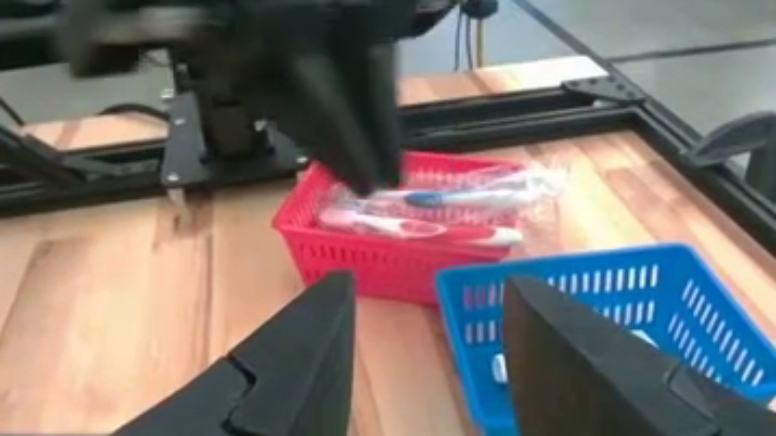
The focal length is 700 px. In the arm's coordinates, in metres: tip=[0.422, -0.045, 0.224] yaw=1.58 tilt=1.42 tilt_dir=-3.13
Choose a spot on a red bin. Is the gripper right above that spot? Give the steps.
Red bin: pixel (415, 226)
Going straight down, the gripper lands: below the picture
Offset right in the picture ≈ 0.006 m
Offset up in the picture ≈ 0.291 m
Picture right, in the arm's axes = (cos(yaw), sin(yaw)) = (cos(1.58), sin(1.58)) = (-0.009, 1.000)
Picture up, in the arm's axes = (-sin(yaw), cos(yaw)) = (-1.000, -0.009)
Move = offset right × picture right + offset up × picture up = 0.006 × (-0.009, 1.000) + 0.291 × (-1.000, -0.009) = (-0.291, 0.003) m
Goal = tip + move = (0.422, -0.045) + (-0.291, 0.003) = (0.131, -0.042) m
Length of the move = √((-0.291)² + 0.003²) = 0.291 m
Lined up (within 0.02 m)? 0.291 ≥ 0.02, so no
